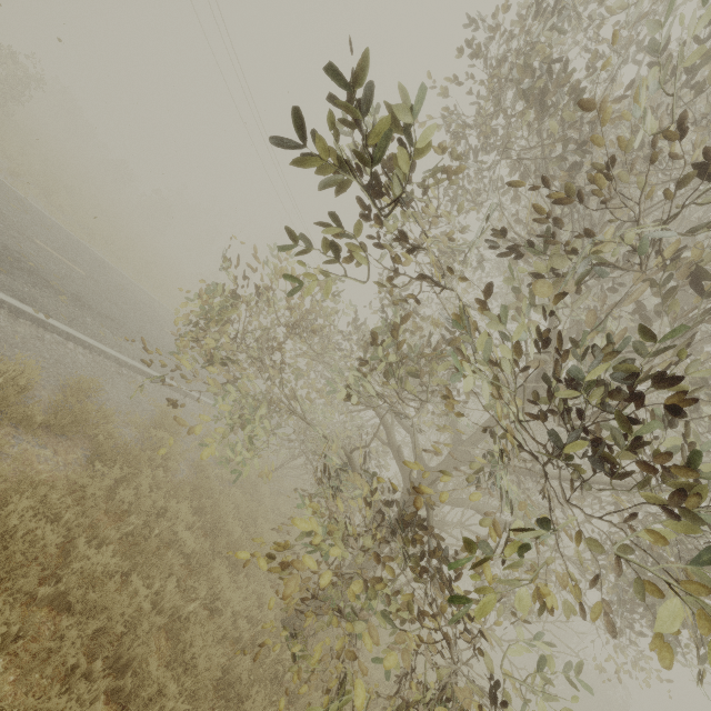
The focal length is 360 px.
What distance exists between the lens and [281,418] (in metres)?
6.12

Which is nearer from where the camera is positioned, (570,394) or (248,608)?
(570,394)

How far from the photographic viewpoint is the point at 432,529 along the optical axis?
14.2ft

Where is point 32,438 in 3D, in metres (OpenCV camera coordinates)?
(-4.72, 1.21, 5.20)

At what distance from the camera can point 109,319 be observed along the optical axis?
9.99 m

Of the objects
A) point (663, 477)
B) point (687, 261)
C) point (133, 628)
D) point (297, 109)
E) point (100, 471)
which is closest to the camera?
point (297, 109)

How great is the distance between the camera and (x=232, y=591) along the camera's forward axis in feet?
20.4

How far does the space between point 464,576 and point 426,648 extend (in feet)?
88.2

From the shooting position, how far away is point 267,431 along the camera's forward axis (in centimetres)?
770

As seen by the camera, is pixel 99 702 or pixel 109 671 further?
pixel 109 671

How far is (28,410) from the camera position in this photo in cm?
510

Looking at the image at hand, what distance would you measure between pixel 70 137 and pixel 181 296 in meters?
22.4

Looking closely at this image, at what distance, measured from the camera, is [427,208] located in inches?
125

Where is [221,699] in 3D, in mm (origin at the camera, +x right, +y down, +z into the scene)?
(-1862, 4783, 4945)

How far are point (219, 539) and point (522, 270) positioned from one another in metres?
7.01

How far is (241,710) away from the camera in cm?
454

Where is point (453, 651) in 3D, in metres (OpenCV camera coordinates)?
(0.91, 2.75, 3.30)

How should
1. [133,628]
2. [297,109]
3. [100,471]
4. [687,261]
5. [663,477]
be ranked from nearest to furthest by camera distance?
[297,109] → [663,477] → [687,261] → [133,628] → [100,471]

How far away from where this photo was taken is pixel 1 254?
7539mm

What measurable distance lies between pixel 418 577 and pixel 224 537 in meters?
5.43

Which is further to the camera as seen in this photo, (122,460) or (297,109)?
(122,460)

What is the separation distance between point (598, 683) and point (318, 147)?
3141 cm

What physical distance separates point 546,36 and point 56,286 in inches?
418
